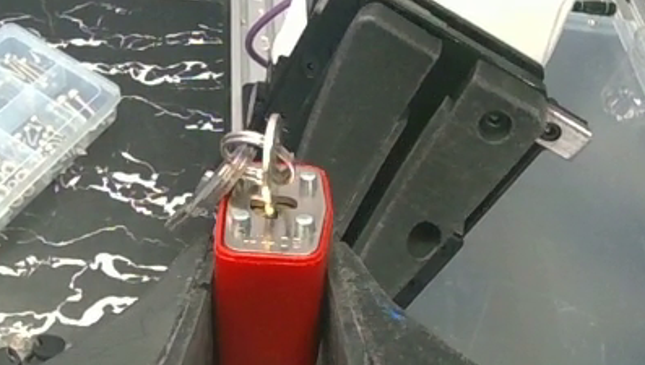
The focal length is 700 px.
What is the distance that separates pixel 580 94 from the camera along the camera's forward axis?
84.1 cm

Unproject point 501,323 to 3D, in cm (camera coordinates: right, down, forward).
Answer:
(15.8, 12.6, 63.8)

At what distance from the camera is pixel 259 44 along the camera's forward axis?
0.75 metres

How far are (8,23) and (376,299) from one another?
63.2cm

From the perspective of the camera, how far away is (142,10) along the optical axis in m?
0.75

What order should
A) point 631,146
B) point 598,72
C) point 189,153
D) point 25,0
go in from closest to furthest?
point 189,153 < point 25,0 < point 631,146 < point 598,72

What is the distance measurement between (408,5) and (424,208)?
50 millimetres

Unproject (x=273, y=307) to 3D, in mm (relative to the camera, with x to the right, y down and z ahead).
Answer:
(-8, 20, 112)

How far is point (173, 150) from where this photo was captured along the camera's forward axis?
25.88 inches

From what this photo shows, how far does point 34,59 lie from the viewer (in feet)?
2.06

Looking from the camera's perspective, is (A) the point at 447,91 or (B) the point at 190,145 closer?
(A) the point at 447,91

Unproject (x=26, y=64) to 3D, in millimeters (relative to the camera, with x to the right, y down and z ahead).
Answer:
(-270, -108, 622)

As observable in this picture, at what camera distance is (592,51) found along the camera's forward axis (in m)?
0.89

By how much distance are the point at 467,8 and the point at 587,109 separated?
722 millimetres

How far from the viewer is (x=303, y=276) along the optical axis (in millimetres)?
109

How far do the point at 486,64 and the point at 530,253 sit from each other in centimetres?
56.0

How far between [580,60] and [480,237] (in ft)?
1.05

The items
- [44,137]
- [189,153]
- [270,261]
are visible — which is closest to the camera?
[270,261]

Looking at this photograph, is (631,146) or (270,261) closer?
(270,261)

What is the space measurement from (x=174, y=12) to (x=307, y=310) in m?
0.70

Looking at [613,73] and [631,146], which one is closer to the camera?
[631,146]

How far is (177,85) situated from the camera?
704 millimetres

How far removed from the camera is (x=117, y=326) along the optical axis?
0.09 metres
